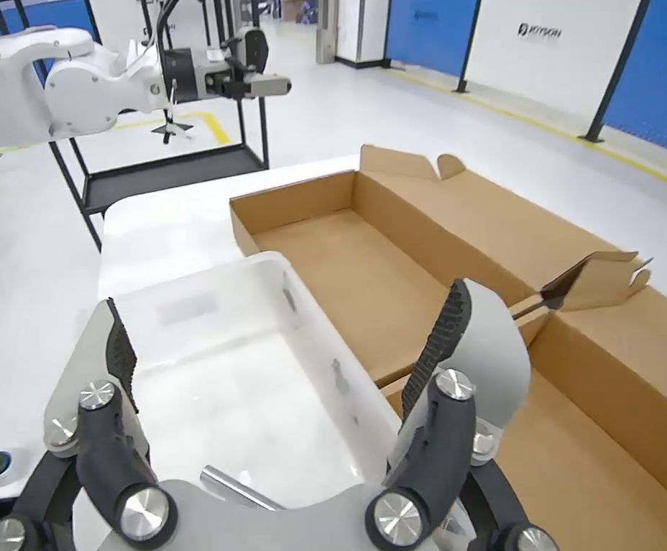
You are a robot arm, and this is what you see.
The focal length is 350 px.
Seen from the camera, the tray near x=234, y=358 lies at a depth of 36 cm.
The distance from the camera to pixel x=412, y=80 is 375 cm.
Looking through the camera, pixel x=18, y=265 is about 145 cm away.
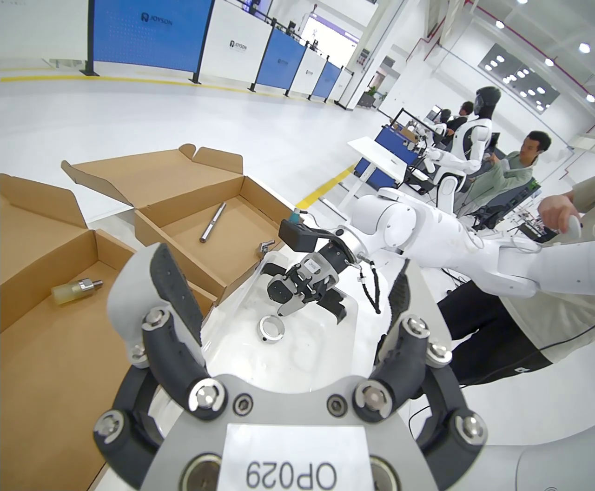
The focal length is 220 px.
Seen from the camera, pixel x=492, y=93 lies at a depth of 157 cm.
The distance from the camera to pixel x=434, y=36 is 467 cm.
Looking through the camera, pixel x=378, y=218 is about 37 cm away.
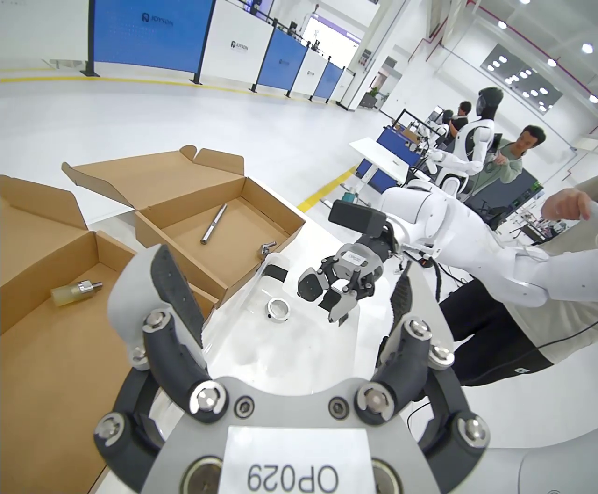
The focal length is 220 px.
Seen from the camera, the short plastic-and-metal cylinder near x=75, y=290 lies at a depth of 29 cm.
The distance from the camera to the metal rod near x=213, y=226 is 51 cm.
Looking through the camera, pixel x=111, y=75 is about 224 cm away.
